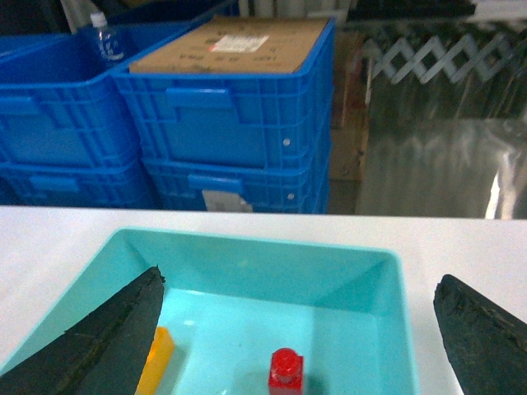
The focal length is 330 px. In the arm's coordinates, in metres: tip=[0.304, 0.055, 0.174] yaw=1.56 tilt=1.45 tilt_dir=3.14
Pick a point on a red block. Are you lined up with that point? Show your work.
Red block: pixel (286, 373)
Spot straight below the gripper: below the picture
Offset right in the picture ≈ -0.015 m
Offset up in the picture ≈ 0.068 m
Picture right, in the arm's axes = (cos(yaw), sin(yaw)) = (cos(1.56), sin(1.56)) = (0.011, 1.000)
Picture up, in the arm's axes = (-sin(yaw), cos(yaw)) = (-1.000, 0.011)
Move = offset right · picture right + offset up · picture up = -0.015 · (0.011, 1.000) + 0.068 · (-1.000, 0.011) = (-0.068, -0.014) m
Goal = tip + move = (0.304, 0.055) + (-0.068, -0.014) = (0.236, 0.041) m
Length of the move = √((-0.068)² + (-0.014)²) = 0.069 m
Lined up (within 0.02 m)? 0.069 ≥ 0.02, so no
